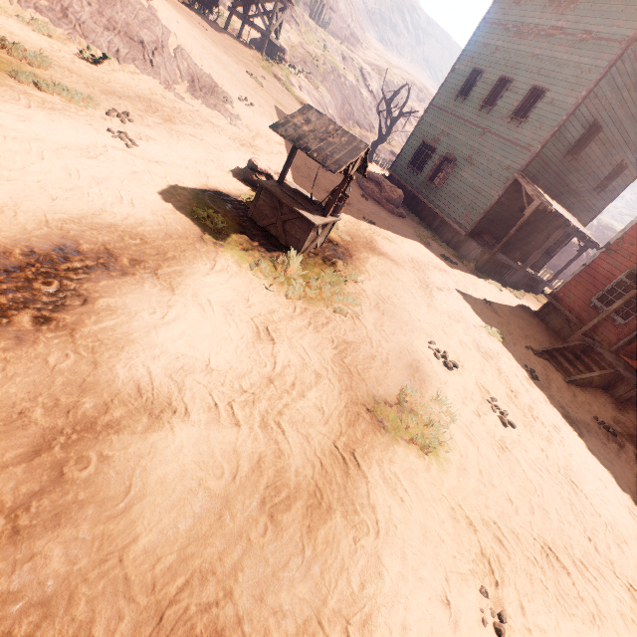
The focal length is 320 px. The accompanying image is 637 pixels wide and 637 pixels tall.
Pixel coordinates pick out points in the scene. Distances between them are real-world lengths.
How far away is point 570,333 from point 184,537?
15.0 metres

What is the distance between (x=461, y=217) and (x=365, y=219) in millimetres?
6624

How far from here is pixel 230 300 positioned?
4.48m

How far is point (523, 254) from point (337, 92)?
2733cm

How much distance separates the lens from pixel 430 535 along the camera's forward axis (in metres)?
3.14

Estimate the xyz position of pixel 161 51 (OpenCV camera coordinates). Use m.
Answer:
(-5.39, -9.18, 10.95)

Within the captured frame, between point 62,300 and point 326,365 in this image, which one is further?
point 326,365

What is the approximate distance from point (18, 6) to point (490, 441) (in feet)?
53.3

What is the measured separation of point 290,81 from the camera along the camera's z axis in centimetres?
2252

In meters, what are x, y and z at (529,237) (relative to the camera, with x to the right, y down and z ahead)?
(11.38, -4.39, 17.22)

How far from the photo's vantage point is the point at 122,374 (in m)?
2.92

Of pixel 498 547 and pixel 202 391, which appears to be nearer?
pixel 202 391

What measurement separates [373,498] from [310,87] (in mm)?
31306

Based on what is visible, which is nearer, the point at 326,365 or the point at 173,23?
the point at 326,365

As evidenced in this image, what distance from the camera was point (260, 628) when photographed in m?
2.06

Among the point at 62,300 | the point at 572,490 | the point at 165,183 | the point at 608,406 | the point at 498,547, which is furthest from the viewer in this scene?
the point at 608,406

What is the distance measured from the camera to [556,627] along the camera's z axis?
311 centimetres

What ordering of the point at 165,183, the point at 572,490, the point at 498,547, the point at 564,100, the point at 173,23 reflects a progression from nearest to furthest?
the point at 498,547 → the point at 572,490 → the point at 165,183 → the point at 173,23 → the point at 564,100

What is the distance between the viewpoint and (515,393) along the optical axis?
264 inches

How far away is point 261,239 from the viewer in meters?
6.38

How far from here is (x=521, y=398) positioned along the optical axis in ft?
21.9

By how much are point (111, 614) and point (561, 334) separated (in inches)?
612

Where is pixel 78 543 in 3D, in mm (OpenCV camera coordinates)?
(-1499, 1406, 1986)
